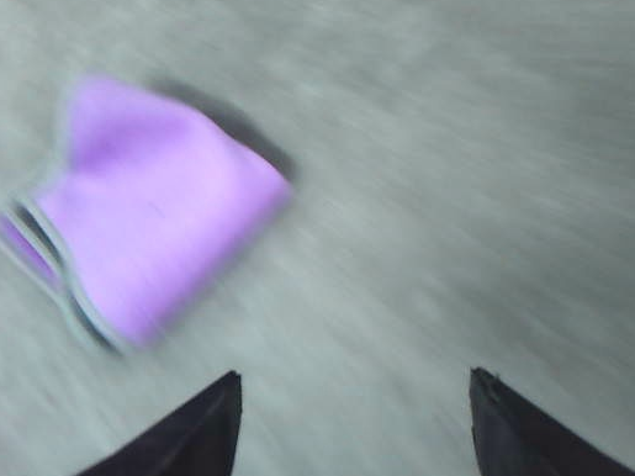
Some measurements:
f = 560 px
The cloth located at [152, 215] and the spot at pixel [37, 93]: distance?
0.144 m
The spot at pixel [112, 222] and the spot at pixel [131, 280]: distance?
0.030 m
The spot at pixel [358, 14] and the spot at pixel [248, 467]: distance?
0.236 m
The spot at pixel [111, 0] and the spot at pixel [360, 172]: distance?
0.203 m
